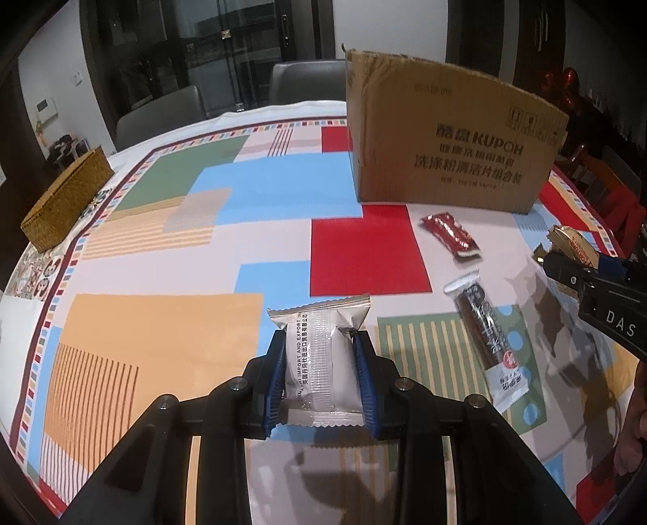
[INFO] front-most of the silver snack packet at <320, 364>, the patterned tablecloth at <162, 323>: the silver snack packet
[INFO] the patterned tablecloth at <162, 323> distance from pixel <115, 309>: 74 millimeters
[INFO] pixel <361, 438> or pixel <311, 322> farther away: pixel <361, 438>
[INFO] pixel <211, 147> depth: 390 millimeters
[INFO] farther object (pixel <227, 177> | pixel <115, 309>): pixel <227, 177>
